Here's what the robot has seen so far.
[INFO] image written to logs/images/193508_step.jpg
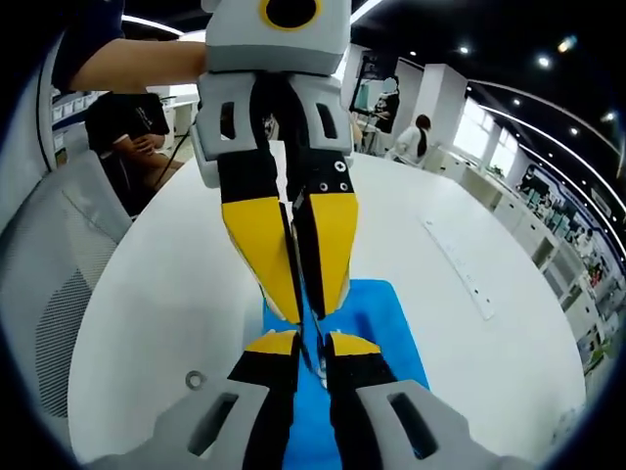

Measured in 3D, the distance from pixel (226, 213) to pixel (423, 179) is 840 mm.
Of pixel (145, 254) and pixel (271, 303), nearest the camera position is pixel (271, 303).
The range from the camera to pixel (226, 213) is 70 mm.
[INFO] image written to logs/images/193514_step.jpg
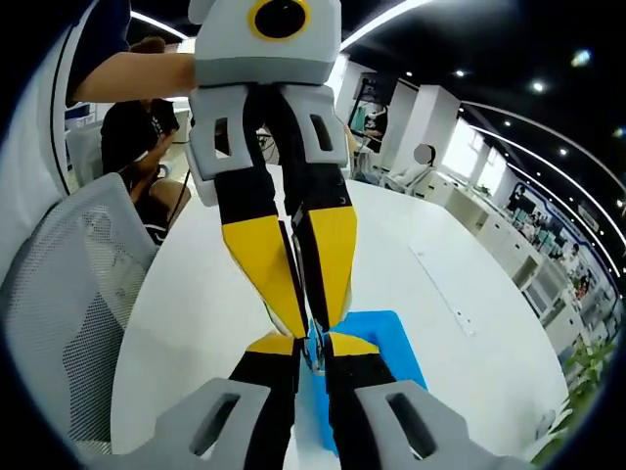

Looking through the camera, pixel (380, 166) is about 4317 mm away.
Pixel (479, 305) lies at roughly 397 mm from the camera.
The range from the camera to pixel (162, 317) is 203 mm.
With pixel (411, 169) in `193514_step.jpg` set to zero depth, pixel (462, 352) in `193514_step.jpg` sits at -1616 mm.
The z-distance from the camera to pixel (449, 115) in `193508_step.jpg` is 2916 mm.
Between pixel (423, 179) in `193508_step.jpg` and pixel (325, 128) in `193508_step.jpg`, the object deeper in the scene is pixel (423, 179) in `193508_step.jpg`.
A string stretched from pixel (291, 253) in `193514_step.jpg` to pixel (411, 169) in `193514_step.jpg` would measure 2191 mm.
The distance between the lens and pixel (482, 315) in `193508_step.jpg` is 243 mm.
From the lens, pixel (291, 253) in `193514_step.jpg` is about 80 mm away.
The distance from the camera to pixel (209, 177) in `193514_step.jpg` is 72 mm.
